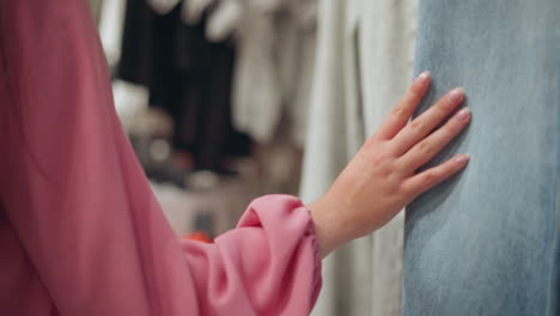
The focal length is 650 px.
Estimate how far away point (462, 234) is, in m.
0.62
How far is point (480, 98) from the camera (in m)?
0.63
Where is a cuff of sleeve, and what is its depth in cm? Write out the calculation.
Location: (316, 259)
Opposite edges: (306, 208), (314, 305)
Span in the image = sqrt((314 - 306)^2 + (305 - 208)^2) = 97 px
Actual span ≈ 9.5 cm
Distance = focal length * actual span / span in the image = 650 * 9.5 / 97 = 63.7 cm
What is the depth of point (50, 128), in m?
0.54
